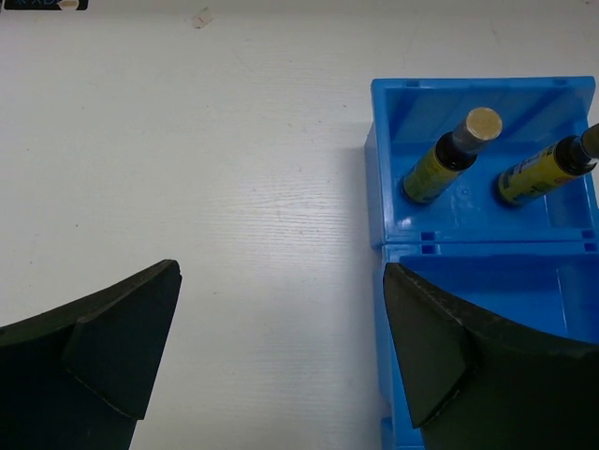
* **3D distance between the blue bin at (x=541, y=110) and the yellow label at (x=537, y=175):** 72 millimetres
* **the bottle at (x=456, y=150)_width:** 34 millimetres
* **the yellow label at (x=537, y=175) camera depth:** 348 millimetres
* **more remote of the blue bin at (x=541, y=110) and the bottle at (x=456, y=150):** the blue bin
